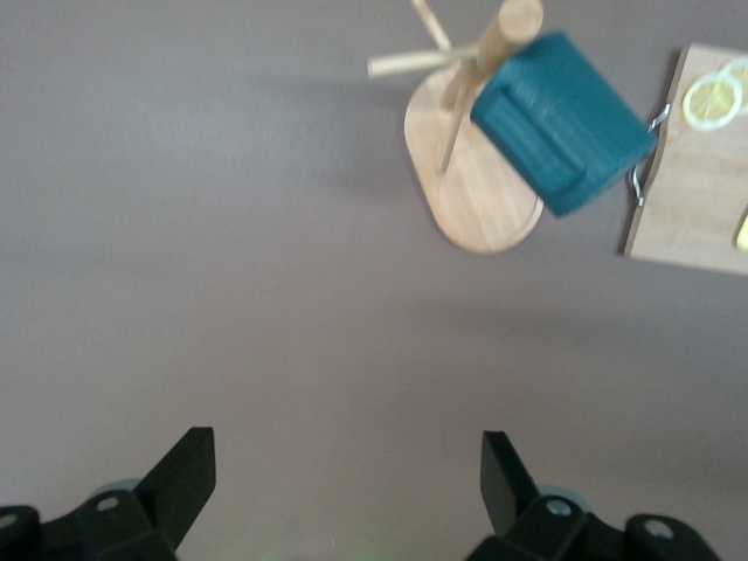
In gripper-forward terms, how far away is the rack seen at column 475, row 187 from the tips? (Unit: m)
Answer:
0.390 m
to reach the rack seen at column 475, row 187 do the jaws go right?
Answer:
Yes
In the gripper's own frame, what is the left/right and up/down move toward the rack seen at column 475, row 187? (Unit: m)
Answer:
Right: 0.126 m and up: 0.145 m
